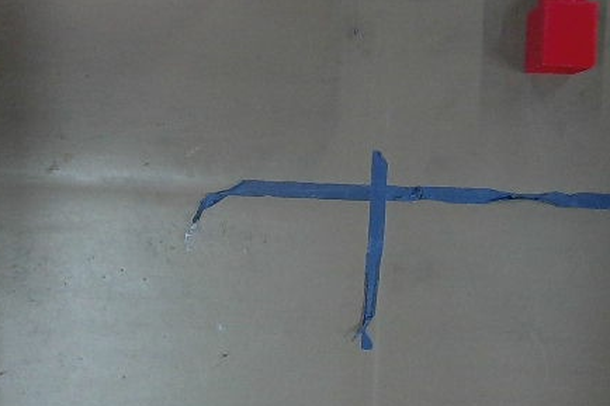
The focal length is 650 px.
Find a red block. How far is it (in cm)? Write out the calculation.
Pixel: (564, 23)
Edges: (527, 19), (597, 22)
Size in pixels = sqrt((597 - 527)^2 + (22 - 19)^2) = 70 px
True size: about 4.0 cm
Distance = focal length * true size / size in pixels = 650 * 4.0 / 70 = 37.1 cm
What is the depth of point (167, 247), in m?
0.418
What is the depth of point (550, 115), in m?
0.409
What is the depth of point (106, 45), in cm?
40.5
